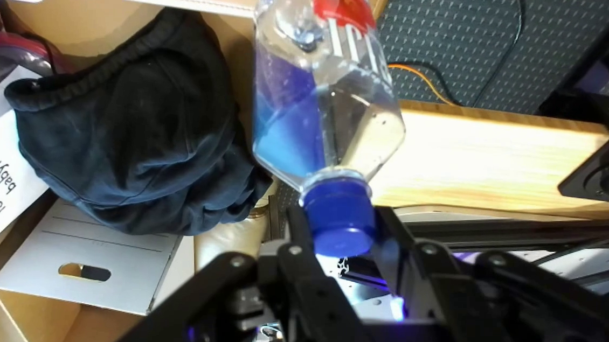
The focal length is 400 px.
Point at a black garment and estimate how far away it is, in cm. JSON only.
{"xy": [138, 129], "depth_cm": 56.0}
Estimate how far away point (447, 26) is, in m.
1.084
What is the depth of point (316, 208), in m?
0.164
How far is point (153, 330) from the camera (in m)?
0.091
